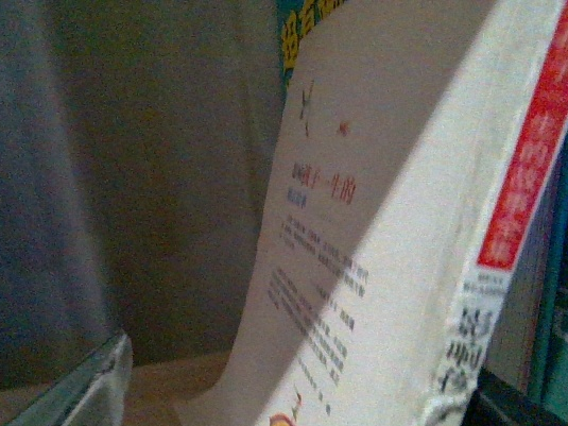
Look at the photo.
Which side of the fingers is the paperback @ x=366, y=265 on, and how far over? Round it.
Right: 0.02 meters
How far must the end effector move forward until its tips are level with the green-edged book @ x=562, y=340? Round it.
0.02 meters
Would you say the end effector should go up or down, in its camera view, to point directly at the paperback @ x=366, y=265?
Up
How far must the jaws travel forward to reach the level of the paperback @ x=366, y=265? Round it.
0.01 meters
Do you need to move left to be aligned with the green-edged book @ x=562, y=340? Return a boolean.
False
